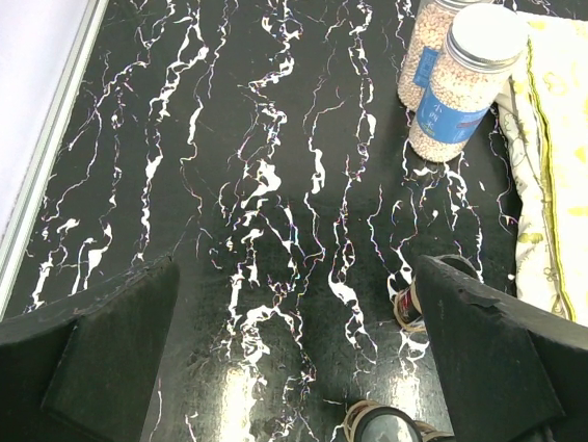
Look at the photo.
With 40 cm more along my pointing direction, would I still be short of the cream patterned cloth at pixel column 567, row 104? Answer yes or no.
No
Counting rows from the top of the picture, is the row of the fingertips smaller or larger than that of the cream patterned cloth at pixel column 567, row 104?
Larger
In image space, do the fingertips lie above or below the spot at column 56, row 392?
Above
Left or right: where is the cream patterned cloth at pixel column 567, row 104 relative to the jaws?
right
